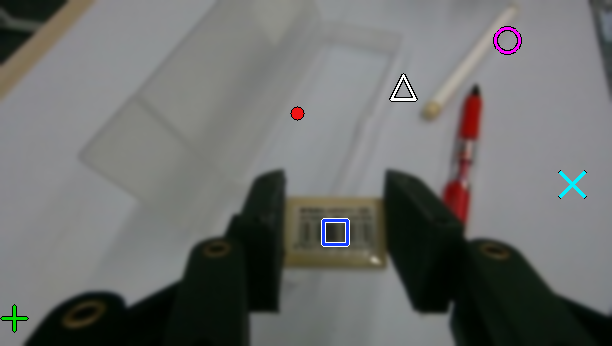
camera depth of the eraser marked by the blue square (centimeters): 8.8
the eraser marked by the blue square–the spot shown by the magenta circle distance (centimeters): 27.7
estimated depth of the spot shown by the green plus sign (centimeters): 19.9
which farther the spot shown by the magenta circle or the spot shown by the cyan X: spot shown by the magenta circle
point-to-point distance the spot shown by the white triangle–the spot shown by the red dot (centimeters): 8.8
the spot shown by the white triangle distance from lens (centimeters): 25.7
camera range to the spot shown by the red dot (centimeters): 25.6
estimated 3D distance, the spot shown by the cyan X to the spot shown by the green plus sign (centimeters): 36.1
